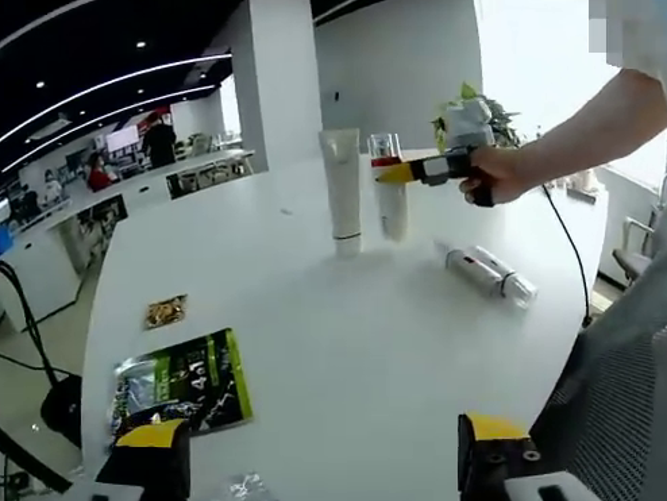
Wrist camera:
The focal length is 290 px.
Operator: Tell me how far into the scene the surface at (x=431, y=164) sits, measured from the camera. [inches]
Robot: 14.0 in
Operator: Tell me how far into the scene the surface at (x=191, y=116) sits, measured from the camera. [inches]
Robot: 189.4 in
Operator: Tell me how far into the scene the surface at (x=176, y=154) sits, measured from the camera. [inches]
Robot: 156.5 in
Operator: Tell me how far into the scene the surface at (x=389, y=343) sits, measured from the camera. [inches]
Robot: 10.5 in
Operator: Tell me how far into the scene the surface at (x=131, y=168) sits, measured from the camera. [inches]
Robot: 150.2 in
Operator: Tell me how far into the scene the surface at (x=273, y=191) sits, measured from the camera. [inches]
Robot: 32.9 in
